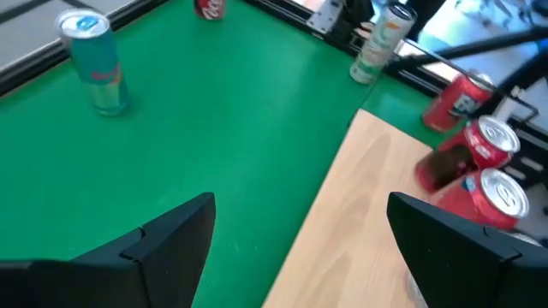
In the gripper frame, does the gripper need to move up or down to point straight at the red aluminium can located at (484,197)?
Down.
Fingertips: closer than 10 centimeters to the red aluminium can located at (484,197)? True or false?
False.
